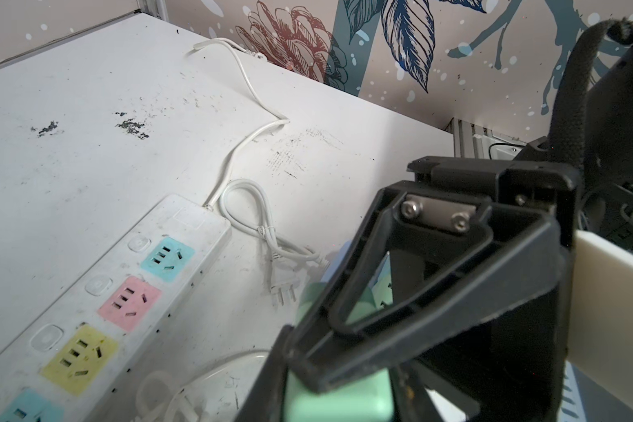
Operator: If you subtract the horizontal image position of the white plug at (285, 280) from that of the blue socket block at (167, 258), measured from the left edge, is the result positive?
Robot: No.
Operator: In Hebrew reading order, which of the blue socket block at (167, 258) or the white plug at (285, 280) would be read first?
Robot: The white plug.
